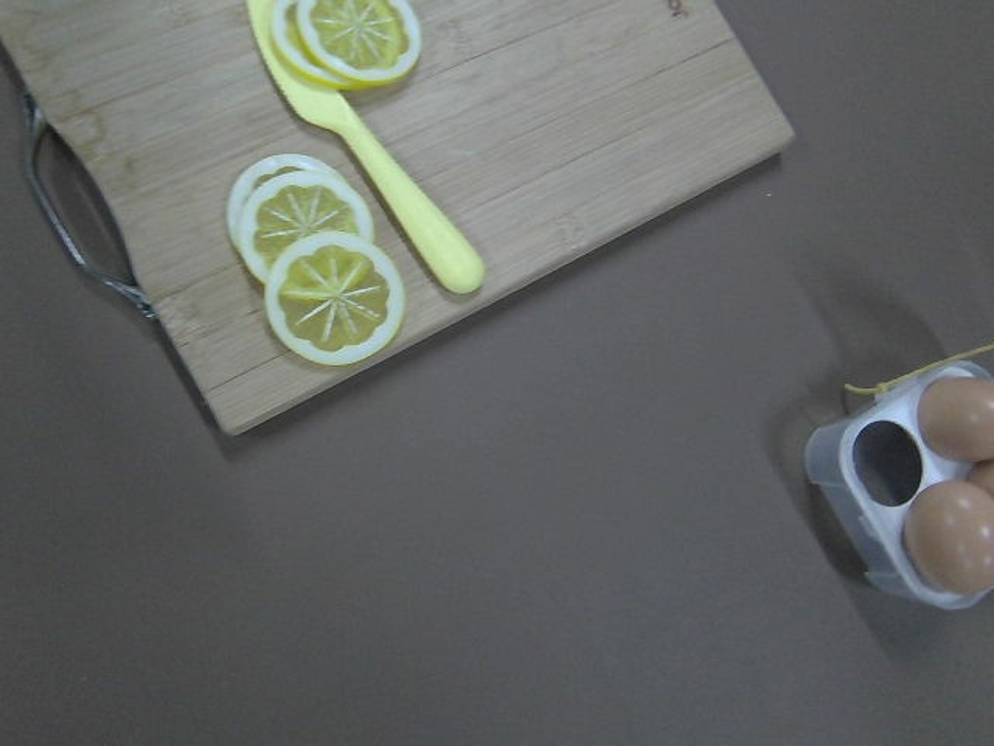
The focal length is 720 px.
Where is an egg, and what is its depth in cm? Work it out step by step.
Pixel: (951, 516)
Edge pixels: (948, 481), (948, 589)
Size in the image = 589 - 481 = 108 px
Actual size ≈ 4.9 cm
Distance = focal length · actual size / size in the image = 720 · 4.9 / 108 = 32.7 cm
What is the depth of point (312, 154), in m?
0.33
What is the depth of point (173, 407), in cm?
31.7
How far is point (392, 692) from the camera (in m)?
0.32
